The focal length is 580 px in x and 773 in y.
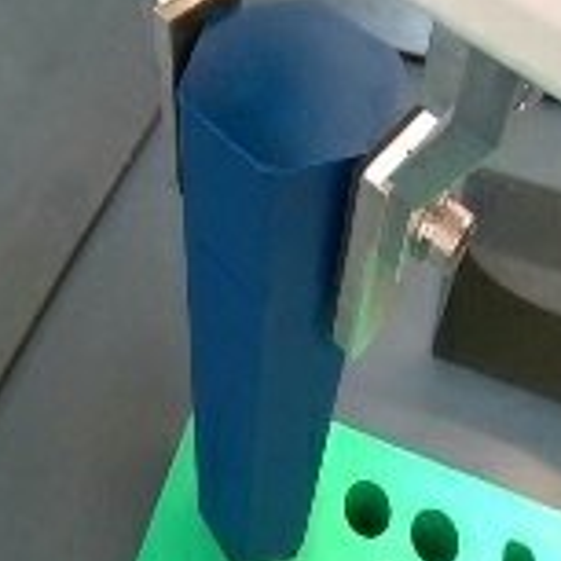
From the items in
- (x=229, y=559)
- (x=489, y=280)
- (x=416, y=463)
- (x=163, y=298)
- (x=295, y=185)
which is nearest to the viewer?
(x=295, y=185)

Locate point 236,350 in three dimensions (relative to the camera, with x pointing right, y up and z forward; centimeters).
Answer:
(-1.2, -1.5, 15.9)

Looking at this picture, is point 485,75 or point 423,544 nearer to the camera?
point 485,75

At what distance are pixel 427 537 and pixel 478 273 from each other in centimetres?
11.3

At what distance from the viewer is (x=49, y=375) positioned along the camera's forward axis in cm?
35.7

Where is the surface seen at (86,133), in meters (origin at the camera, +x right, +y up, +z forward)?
(-0.142, 0.080, 0.417)

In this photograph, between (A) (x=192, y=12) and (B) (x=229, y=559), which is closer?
(A) (x=192, y=12)

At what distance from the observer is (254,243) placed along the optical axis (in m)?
0.131

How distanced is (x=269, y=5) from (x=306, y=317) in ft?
0.198

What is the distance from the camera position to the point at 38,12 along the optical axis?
1.218 ft

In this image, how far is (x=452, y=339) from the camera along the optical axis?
1.183 feet

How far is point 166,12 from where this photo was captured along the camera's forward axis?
14.1 centimetres

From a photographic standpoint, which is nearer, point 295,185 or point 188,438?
point 295,185

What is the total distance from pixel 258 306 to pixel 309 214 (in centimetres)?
2.3

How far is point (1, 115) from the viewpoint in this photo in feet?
1.144

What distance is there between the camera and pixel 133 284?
0.398 metres

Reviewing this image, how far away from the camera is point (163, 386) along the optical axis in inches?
14.02

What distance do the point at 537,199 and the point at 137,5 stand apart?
319 millimetres

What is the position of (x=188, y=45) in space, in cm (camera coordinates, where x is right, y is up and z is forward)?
(-2.3, 4.4, 14.7)

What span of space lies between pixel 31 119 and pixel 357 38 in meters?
0.289

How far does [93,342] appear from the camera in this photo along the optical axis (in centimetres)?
37.1

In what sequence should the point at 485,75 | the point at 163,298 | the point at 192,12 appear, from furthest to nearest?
the point at 163,298 > the point at 192,12 > the point at 485,75

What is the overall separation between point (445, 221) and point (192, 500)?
186 mm
